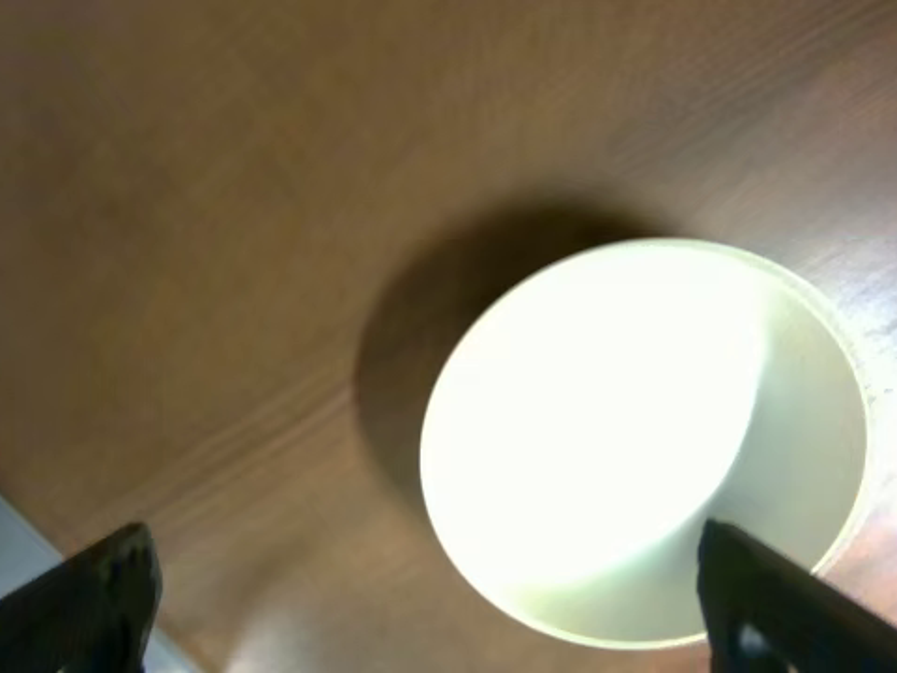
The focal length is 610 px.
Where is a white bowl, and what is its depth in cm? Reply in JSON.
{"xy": [647, 402], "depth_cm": 31.7}
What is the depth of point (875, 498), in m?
0.320
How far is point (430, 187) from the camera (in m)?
0.300
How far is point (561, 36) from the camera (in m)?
0.278
